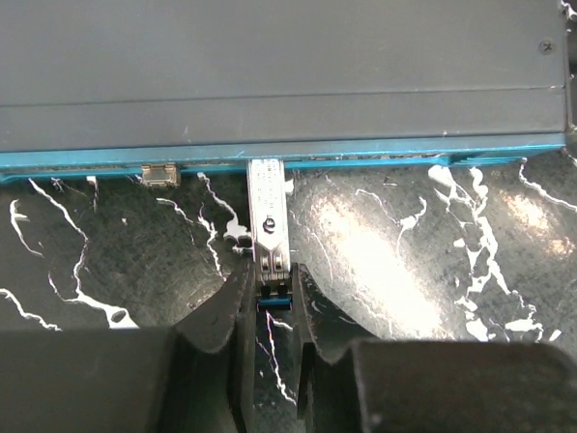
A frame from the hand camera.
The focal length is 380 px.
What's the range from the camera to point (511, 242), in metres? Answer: Roughly 0.175 m.
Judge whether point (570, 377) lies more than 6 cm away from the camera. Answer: No.
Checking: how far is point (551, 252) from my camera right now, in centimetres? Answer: I'd say 17.5 cm.
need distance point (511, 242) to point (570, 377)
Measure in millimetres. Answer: About 163 mm apart.
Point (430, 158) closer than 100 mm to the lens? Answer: No.
